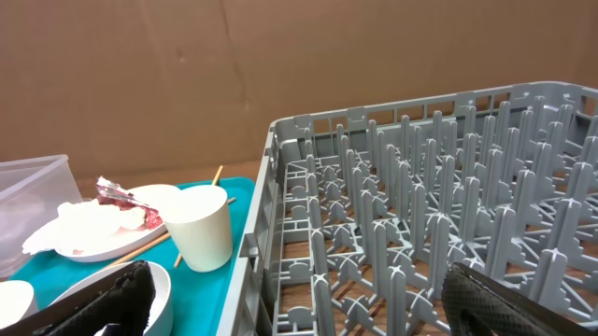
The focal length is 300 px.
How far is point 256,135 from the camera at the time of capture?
2.076 ft

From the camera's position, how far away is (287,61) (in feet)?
1.84

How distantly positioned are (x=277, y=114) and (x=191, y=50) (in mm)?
200

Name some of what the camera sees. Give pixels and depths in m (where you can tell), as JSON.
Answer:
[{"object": "white cup", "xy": [203, 232], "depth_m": 0.326}, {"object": "grey dish rack", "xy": [410, 224]}]

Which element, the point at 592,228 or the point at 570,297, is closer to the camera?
the point at 570,297

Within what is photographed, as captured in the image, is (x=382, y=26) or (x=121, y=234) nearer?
(x=121, y=234)

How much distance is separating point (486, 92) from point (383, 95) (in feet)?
0.56

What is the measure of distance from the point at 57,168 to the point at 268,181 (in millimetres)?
385

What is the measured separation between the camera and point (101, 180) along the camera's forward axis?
18.58 inches

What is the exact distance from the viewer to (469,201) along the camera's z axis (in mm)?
302

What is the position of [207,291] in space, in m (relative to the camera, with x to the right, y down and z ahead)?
(-0.098, 0.139, 0.335)

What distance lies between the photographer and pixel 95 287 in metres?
0.07

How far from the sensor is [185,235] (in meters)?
0.32

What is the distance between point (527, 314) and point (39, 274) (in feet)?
1.77

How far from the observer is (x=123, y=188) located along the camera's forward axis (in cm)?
63.6

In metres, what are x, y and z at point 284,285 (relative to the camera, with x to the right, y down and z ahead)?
(-0.013, 0.127, 0.324)

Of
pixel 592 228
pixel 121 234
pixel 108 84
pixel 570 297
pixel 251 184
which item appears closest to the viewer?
pixel 570 297

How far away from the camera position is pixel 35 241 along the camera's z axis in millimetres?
423
